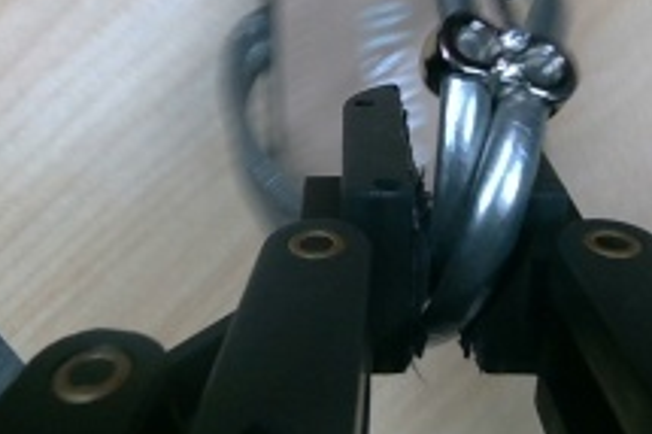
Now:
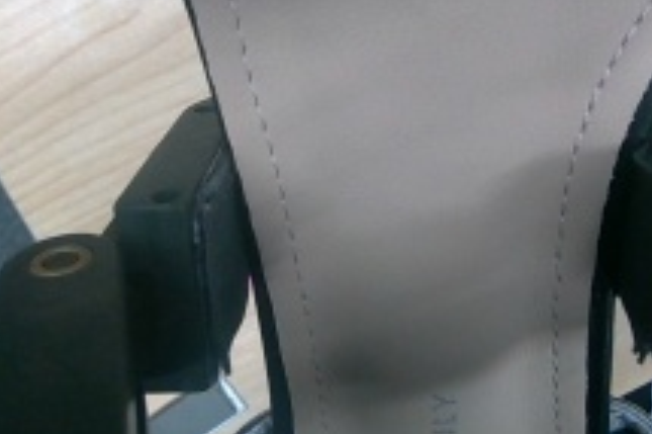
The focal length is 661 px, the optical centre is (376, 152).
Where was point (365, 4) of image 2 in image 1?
out of view
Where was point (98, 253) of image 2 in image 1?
on the gripper
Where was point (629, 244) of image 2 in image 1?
on the gripper
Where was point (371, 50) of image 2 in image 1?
out of view
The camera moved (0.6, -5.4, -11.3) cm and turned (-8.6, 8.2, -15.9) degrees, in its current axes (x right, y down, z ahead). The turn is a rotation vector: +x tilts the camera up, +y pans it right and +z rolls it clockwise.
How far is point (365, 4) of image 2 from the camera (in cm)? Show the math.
Match in image 1: out of view, so can't triangulate
Depth ≈ 7.5 cm
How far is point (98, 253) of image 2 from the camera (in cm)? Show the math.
Match in image 1: it moves with the camera, so can't triangulate
Depth ≈ 7.1 cm
